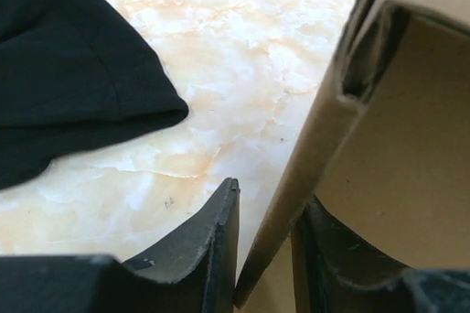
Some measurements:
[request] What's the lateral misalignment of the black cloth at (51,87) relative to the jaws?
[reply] It's 13.3 cm left.
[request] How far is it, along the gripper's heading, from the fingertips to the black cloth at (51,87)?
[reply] Close to 10.1 cm.
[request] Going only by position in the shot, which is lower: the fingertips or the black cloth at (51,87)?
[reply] The fingertips are lower in the shot.
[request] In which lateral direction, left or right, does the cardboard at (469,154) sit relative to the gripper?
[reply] Easy: right.
